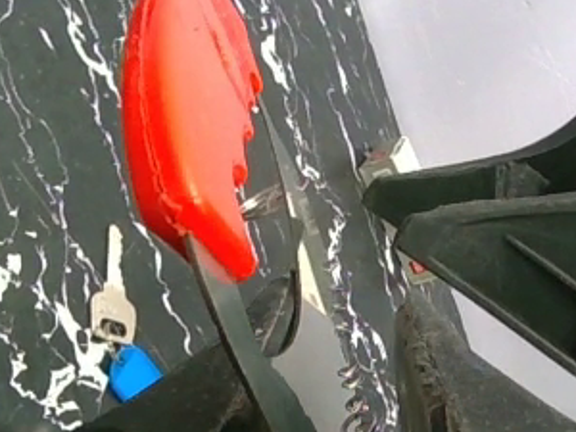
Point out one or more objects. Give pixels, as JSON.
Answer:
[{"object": "keyring", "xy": [114, 315]}]

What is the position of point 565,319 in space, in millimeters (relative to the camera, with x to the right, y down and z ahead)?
(93, 35, 244)

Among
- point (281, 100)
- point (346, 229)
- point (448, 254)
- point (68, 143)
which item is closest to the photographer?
point (448, 254)

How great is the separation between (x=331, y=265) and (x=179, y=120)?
0.42 meters

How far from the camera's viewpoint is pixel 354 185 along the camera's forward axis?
0.60 m

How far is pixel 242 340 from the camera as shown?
10.2cm

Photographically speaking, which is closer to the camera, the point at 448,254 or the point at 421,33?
the point at 448,254

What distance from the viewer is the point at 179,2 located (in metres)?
0.12

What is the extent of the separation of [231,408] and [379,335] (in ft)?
1.57

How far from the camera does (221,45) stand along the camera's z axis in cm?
12.8

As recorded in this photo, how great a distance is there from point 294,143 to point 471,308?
0.33 meters

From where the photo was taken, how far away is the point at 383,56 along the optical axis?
78.3 centimetres

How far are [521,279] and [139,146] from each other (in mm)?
174

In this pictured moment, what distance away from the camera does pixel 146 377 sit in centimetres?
32.5

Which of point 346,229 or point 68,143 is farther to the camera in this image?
point 346,229

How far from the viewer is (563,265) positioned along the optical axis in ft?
0.79

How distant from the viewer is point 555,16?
0.71 m

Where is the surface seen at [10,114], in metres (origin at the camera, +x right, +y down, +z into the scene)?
(-0.109, -0.040, 0.307)
